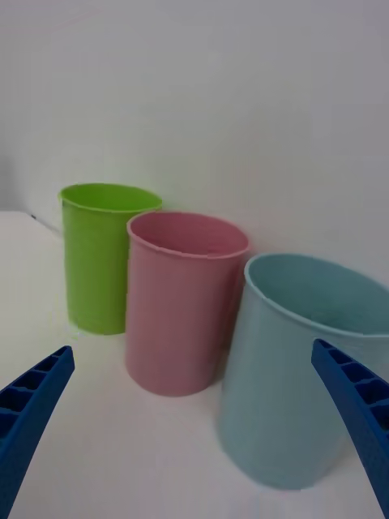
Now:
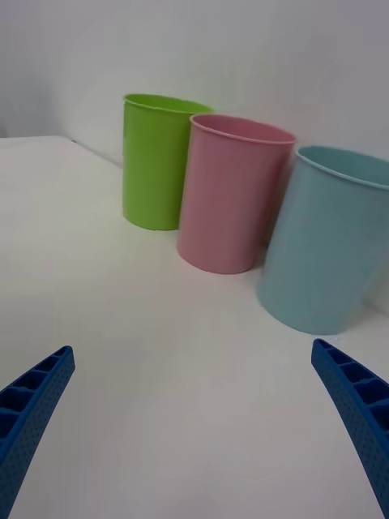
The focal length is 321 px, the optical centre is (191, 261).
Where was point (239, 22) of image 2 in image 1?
[186, 116]
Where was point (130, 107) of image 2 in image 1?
[68, 207]
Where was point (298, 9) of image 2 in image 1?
[244, 109]
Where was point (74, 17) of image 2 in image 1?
[30, 101]
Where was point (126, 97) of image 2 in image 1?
[64, 194]
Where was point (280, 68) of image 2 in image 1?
[231, 164]
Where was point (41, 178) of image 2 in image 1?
out of view
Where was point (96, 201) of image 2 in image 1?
[41, 297]
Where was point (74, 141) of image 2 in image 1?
[32, 218]
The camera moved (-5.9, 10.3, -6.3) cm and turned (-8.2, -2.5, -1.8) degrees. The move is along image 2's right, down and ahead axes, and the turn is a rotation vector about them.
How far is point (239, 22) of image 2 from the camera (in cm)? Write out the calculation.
Match in image 1: (186, 116)
Lens distortion: too large to triangulate
Depth by eye: about 52.7 cm
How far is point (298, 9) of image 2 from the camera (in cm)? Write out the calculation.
Match in image 1: (244, 109)
Lens distortion: too large to triangulate
Depth by eye: about 46.1 cm
